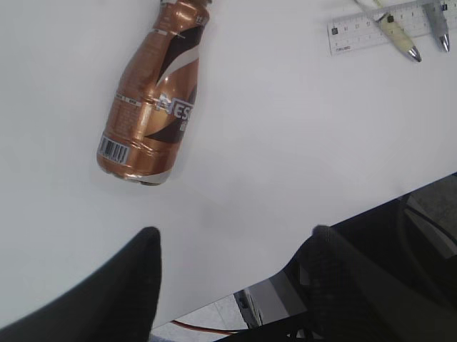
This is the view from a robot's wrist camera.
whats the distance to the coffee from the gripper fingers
about 154 millimetres
